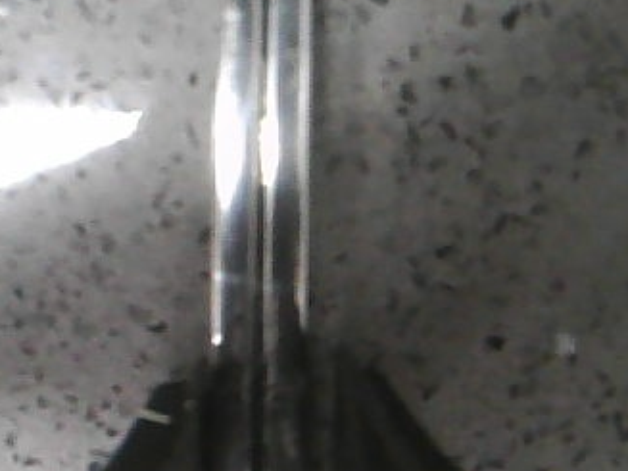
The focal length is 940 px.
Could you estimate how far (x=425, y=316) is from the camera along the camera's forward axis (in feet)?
0.405

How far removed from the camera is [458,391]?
127 mm

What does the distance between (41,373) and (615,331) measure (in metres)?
0.075

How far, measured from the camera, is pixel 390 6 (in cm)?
11.0

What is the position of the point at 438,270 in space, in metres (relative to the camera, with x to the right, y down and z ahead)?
(0.016, 0.004, 0.122)

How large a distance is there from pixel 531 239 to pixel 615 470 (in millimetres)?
36

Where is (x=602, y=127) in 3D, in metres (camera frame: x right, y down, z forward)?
(0.035, -0.013, 0.117)

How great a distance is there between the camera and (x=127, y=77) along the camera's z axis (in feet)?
0.363

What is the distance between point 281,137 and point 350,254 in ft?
0.058

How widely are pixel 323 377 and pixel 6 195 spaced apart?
0.153 ft

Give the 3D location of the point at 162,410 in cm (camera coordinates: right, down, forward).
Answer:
(-1.7, 1.9, 10.5)

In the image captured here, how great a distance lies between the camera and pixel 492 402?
128 mm

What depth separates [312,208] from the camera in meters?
0.118

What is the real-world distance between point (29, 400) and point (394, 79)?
63 millimetres

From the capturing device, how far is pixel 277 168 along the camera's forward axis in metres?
0.116

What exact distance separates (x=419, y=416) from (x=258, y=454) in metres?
0.022

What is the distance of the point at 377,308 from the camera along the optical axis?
0.123 metres

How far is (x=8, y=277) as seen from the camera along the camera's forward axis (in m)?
0.118
